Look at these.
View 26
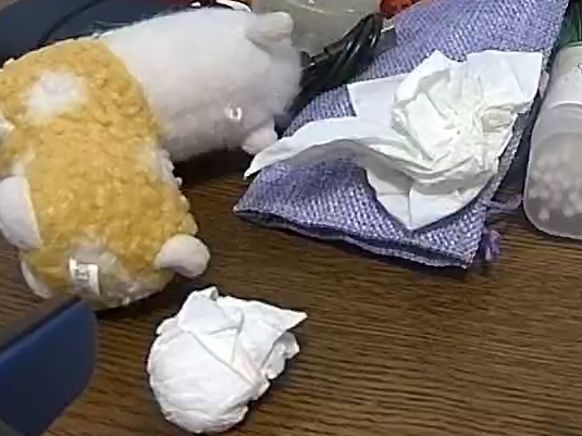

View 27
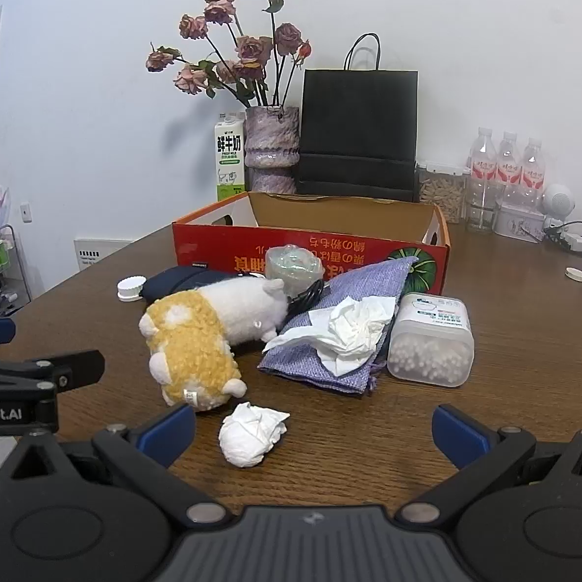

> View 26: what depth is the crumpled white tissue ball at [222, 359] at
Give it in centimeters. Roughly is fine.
About 21 centimetres.
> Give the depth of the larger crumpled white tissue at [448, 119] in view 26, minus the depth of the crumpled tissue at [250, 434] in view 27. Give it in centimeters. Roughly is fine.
6 centimetres.
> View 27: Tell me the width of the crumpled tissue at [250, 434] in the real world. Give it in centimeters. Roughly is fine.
About 4 centimetres.
